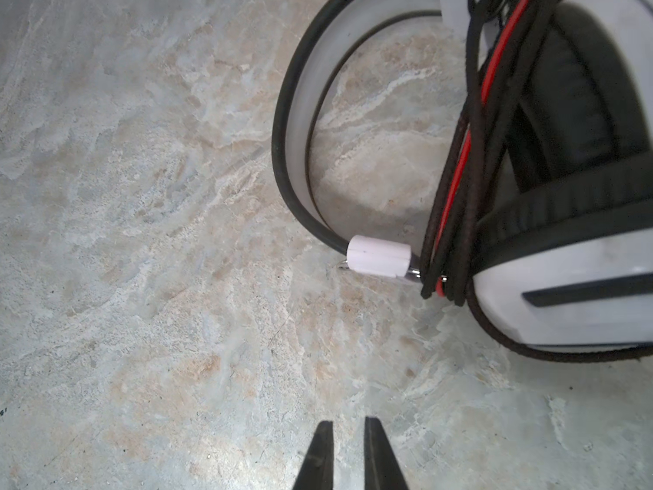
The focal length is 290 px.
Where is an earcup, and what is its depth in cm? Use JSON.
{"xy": [602, 194], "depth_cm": 8.6}
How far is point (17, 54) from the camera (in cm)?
29.9
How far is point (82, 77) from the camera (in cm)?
27.4
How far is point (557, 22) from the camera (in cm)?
10.3
